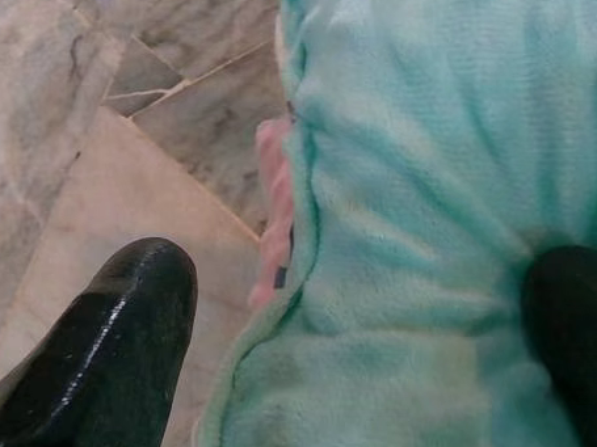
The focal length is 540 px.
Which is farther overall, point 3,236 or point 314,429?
point 3,236

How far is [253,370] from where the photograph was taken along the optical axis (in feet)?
0.30

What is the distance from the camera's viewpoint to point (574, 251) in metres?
0.09

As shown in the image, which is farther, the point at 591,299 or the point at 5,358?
the point at 5,358

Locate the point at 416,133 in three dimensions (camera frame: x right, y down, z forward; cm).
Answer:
(2.1, -1.6, 9.4)

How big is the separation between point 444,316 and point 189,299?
0.162 feet

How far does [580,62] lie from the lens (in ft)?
0.30

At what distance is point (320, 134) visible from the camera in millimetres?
104

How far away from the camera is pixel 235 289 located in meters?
0.55

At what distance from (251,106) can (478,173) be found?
0.63 meters

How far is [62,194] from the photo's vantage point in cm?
59.2

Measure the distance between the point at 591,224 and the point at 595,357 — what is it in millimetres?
26

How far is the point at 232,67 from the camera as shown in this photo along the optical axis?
0.74 metres

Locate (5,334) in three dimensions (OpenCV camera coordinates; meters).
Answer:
(-0.270, 0.103, 0.506)

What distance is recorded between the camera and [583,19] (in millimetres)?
92

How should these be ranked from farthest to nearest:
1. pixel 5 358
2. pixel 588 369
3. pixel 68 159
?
1. pixel 68 159
2. pixel 5 358
3. pixel 588 369

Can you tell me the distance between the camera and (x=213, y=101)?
695 millimetres

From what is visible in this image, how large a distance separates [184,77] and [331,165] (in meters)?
0.66

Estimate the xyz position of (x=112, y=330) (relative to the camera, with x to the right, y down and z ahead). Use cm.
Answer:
(-2.4, 1.4, 7.1)

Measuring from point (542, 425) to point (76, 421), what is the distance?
0.222ft

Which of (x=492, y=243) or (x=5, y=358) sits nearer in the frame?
(x=492, y=243)

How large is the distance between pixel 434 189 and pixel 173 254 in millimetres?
50

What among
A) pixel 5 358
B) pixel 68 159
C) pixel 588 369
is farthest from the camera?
pixel 68 159
